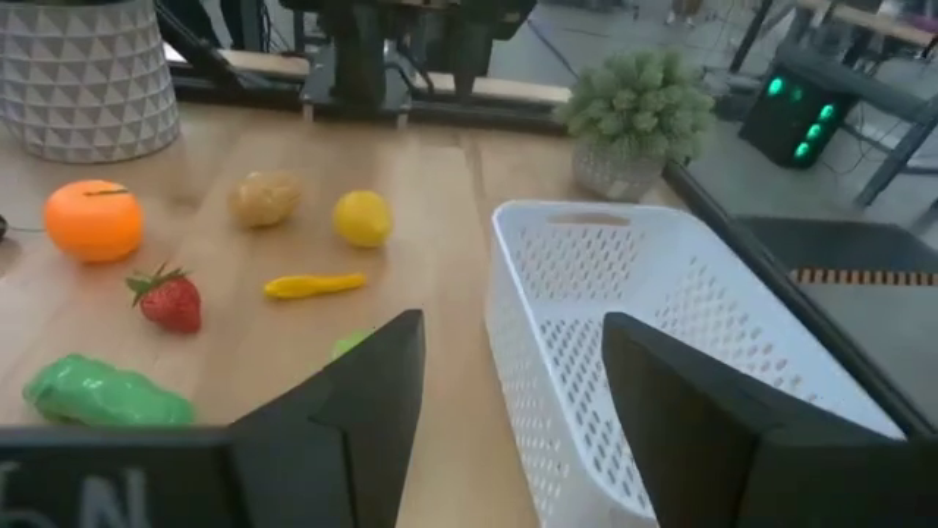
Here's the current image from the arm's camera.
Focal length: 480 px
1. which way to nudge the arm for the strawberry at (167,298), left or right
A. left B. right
A
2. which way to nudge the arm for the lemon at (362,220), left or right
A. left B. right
A
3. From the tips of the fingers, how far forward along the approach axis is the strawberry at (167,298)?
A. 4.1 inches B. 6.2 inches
B
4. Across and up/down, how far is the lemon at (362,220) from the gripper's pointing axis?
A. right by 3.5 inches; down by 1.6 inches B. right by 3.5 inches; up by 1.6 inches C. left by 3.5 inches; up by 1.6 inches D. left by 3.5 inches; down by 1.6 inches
D
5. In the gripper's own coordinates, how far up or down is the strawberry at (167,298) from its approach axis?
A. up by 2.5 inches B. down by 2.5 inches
B
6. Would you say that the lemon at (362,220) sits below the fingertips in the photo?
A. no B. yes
A
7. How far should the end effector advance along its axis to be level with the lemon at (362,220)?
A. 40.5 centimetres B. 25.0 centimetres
B
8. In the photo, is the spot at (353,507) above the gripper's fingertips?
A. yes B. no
B
